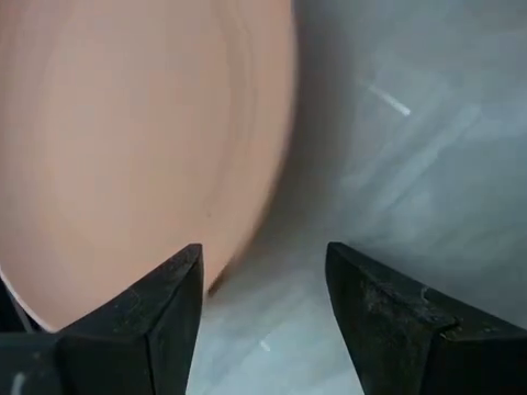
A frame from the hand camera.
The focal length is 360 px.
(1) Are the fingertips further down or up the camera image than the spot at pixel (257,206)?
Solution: down
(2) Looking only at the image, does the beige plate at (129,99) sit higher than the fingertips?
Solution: yes
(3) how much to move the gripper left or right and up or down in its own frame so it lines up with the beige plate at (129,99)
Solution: 5.6 centimeters to the left, then 4.5 centimeters up
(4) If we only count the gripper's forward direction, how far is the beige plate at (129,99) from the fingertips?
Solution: 5.7 centimeters
